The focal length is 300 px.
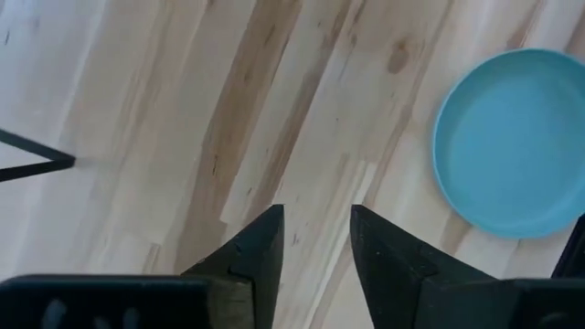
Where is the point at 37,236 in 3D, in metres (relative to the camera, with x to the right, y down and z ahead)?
(-0.265, 0.071, 0.303)

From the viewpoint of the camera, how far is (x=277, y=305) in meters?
0.319

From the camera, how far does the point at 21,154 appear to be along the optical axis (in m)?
0.296

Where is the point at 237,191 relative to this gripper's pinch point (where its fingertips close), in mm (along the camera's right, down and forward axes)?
(-69, 6, 197)

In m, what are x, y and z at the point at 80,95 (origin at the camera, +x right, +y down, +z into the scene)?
(-0.214, -0.072, 0.294)

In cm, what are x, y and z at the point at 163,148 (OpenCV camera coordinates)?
(-13.4, -1.9, 30.1)

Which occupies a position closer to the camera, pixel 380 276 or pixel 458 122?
pixel 380 276

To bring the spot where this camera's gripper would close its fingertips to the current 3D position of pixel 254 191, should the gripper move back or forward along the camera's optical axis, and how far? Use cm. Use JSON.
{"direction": "forward", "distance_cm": 19.8}

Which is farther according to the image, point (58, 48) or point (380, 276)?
point (58, 48)

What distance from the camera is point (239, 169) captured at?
30.5 centimetres

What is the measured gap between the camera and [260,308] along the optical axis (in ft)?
0.209

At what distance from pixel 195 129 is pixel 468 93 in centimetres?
28.1

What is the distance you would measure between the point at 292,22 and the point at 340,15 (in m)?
0.049

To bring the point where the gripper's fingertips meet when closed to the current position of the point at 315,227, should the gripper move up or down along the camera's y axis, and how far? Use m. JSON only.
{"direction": "down", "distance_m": 0.044}

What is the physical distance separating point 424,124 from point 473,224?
122 millimetres

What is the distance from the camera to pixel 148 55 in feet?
0.960

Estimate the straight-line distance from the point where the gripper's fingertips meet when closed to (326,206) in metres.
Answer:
0.204

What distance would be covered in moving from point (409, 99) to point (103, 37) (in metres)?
0.313

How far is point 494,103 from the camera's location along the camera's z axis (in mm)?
305

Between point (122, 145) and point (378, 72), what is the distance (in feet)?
0.889

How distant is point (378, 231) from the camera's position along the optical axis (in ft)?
0.267

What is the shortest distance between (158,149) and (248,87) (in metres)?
0.111

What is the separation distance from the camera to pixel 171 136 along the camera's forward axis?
300 mm

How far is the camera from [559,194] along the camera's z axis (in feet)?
1.034

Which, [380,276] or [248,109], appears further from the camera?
[248,109]
